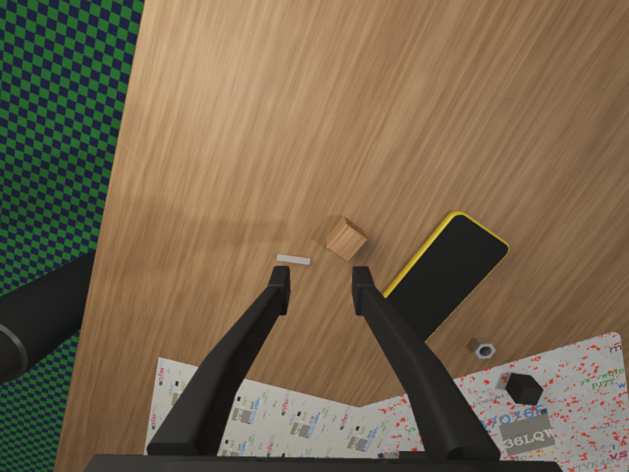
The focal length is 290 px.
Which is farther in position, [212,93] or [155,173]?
[155,173]

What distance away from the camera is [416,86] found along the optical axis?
9.67 inches

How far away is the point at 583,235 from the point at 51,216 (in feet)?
5.384

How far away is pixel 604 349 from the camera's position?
0.323 metres

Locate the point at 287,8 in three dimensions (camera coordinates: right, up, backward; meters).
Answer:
(-0.021, 0.179, -0.230)

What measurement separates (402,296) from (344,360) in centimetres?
10.5

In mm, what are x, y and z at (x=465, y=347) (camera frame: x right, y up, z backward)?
(169, -125, -328)

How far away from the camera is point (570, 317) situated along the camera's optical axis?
0.312m

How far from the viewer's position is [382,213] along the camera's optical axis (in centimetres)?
28.1

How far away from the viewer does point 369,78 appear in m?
0.244

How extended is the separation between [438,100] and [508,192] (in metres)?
0.109

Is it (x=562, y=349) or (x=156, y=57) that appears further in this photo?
(x=562, y=349)

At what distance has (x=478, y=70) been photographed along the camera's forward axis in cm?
24.1

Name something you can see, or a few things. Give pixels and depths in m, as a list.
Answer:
- block (346,239): 0.259 m
- phone (445,272): 0.290 m
- nut (484,351): 0.324 m

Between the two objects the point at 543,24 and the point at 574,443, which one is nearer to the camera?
the point at 543,24

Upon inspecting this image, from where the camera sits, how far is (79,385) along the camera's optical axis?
0.360 meters

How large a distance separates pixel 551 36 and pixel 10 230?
70.57 inches

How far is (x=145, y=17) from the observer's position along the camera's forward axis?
0.235m
